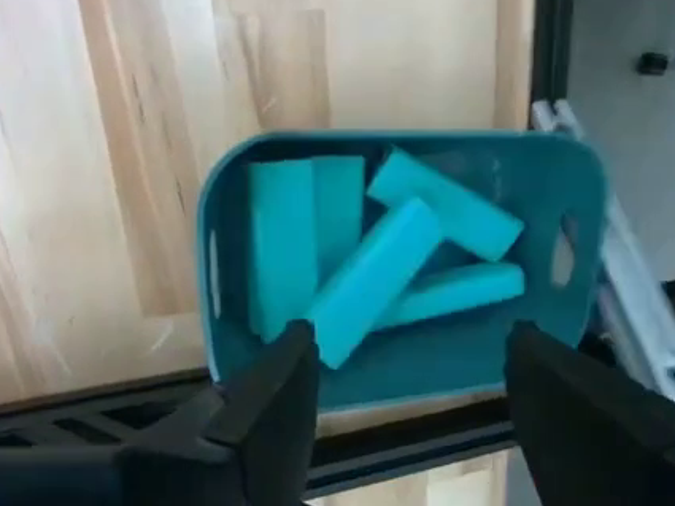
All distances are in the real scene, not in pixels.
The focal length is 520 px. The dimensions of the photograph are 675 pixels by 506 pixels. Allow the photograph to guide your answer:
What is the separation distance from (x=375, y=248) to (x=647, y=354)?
11.7cm

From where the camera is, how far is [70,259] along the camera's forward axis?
0.715 ft

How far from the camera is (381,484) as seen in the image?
0.292 meters

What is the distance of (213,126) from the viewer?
8.43 inches

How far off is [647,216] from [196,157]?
246 millimetres

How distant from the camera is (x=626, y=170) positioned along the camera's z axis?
0.887 ft

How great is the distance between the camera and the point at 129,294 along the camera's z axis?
0.750 feet

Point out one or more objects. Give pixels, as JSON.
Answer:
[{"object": "teal bowl", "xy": [223, 202]}]

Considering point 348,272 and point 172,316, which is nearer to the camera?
point 348,272

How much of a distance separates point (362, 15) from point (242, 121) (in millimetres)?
67

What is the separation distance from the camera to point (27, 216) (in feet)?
0.686

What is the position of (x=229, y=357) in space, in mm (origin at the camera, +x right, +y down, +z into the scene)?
(-39, 38, 189)

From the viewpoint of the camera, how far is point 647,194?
27.8cm

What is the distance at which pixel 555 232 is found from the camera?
0.729 ft

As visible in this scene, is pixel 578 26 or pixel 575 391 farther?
pixel 578 26

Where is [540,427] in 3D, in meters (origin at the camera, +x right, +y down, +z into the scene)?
(0.034, 0.030, 0.085)

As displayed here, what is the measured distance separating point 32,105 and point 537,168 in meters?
0.203

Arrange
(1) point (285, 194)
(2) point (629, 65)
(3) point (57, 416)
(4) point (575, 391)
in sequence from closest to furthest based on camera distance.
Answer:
(4) point (575, 391)
(1) point (285, 194)
(3) point (57, 416)
(2) point (629, 65)
